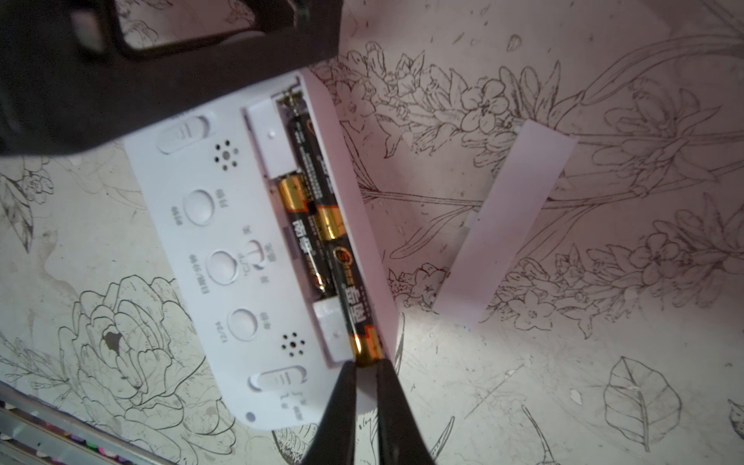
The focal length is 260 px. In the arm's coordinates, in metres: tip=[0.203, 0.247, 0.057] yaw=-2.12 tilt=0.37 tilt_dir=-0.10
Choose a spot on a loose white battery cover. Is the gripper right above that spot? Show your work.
Loose white battery cover: at (507, 225)
Where the gripper would land: (368, 373)
Offset right in the image ≈ 0.060 m
Offset up in the image ≈ 0.048 m
Image right, in the arm's axes = (cos(yaw), sin(yaw)) = (cos(-2.12), sin(-2.12)) = (-0.522, -0.853)
Image up, in the arm's axes = (-sin(yaw), cos(yaw)) = (0.853, -0.522)
Move = offset right × image right + offset up × image up = 0.060 × (-0.522, -0.853) + 0.048 × (0.853, -0.522) = (0.010, -0.076) m
New position = tip + move = (0.203, 0.247) + (0.010, -0.076) = (0.213, 0.171) m
Distance to move = √(0.010² + (-0.076)²) = 0.077 m
Lined up (within 0.02 m)? 0.077 ≥ 0.02, so no
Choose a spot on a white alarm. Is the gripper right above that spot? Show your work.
White alarm: at (193, 249)
Where the gripper would land: (368, 373)
Offset right in the image ≈ -0.069 m
Offset up in the image ≈ 0.041 m
Image right, in the arm's axes = (cos(yaw), sin(yaw)) = (cos(-2.12), sin(-2.12)) = (-0.522, -0.853)
Image up, in the arm's axes = (-sin(yaw), cos(yaw)) = (0.853, -0.522)
Move = offset right × image right + offset up × image up = -0.069 × (-0.522, -0.853) + 0.041 × (0.853, -0.522) = (0.071, 0.037) m
New position = tip + move = (0.203, 0.247) + (0.071, 0.037) = (0.274, 0.284) m
Distance to move = √(0.071² + 0.037²) = 0.080 m
Lined up (within 0.02 m)? 0.080 ≥ 0.02, so no
